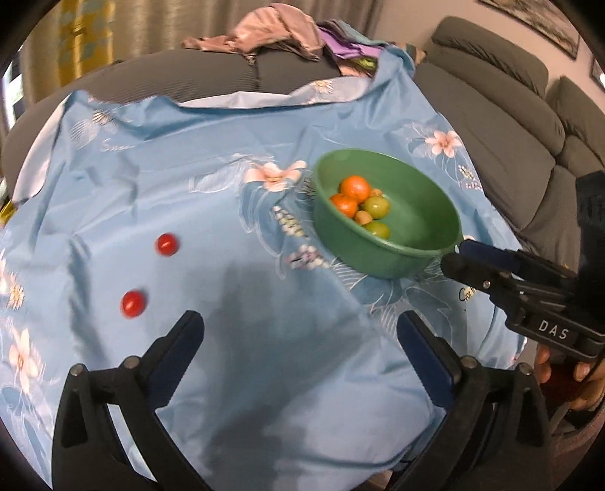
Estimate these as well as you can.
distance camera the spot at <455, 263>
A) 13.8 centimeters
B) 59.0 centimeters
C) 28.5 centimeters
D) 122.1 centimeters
A)
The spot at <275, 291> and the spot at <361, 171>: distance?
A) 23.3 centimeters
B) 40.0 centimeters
A)
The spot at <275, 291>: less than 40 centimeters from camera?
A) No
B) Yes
B)
